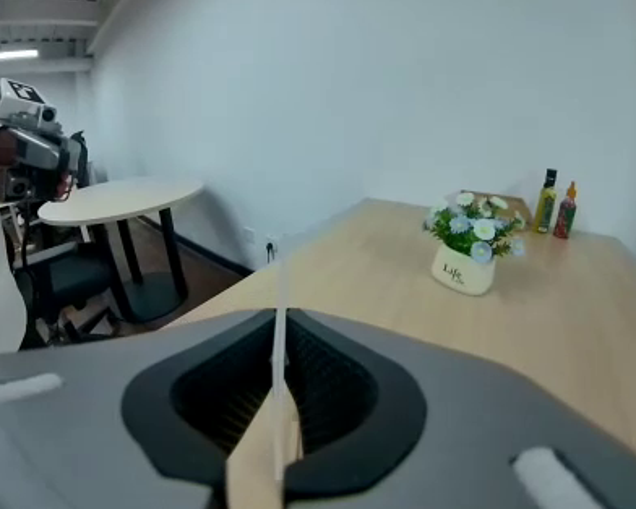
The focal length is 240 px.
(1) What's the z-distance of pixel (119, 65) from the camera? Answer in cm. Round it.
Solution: roughly 167 centimeters
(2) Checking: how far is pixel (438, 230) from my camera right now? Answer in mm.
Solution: roughly 500 millimeters
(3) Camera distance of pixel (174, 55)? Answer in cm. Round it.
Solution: roughly 123 centimeters
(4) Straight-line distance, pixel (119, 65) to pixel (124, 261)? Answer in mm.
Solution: roughly 2290 millimeters
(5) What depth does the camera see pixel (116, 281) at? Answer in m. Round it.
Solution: roughly 1.14 meters
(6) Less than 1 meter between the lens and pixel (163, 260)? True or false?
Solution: false
